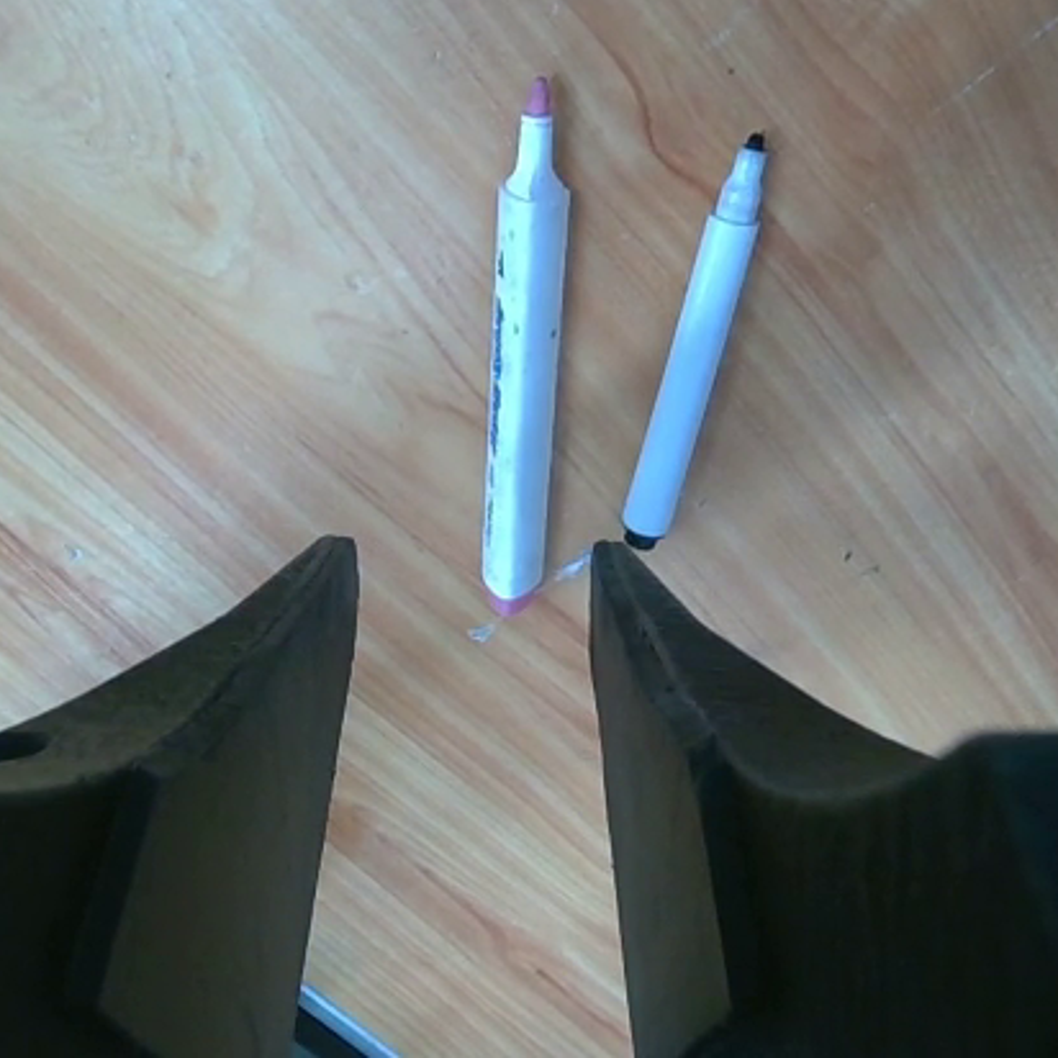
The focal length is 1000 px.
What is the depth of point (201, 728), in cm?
8.0
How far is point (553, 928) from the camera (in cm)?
28.4
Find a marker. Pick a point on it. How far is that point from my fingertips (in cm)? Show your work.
Where the fingertips would meet: at (470, 567), depth ≈ 14.9 cm
Marker: at (530, 268), depth ≈ 18.0 cm
Forward = object depth − fingertip depth = 18.0 − 14.9 = 3.1 cm
Right of the fingertips ≈ 0.9 cm
Down from the fingertips ≈ -5.0 cm
Total distance = √(forward² + right² + down²) = √(3.1² + 0.9² + (-5.0)²) = 6.0 cm
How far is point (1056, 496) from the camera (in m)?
0.195
